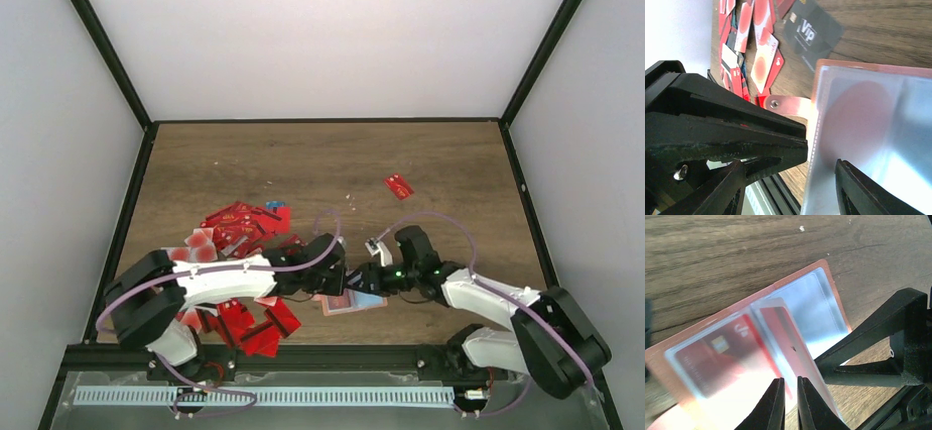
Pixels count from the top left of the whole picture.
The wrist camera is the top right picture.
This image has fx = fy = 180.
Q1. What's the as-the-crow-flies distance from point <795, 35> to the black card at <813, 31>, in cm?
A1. About 3.0cm.

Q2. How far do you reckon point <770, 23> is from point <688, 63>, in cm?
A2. About 51.0cm.

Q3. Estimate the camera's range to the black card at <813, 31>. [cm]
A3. About 17.5cm.

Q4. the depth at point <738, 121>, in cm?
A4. About 9.9cm.

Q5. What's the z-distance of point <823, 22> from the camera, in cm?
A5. About 16.3cm.

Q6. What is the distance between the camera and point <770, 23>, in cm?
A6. About 24.3cm.

